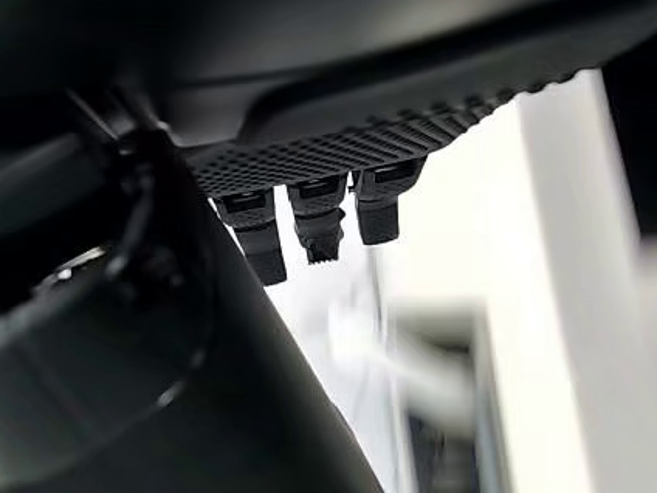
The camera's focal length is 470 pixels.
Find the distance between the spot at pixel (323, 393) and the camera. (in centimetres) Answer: 8.2 cm
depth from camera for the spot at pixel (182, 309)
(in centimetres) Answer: 5.9 cm
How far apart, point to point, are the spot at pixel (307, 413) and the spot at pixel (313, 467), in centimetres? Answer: 0.8 cm
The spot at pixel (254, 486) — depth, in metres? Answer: 0.066 m
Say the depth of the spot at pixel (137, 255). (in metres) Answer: 0.056 m
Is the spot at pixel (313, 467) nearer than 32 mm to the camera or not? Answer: no
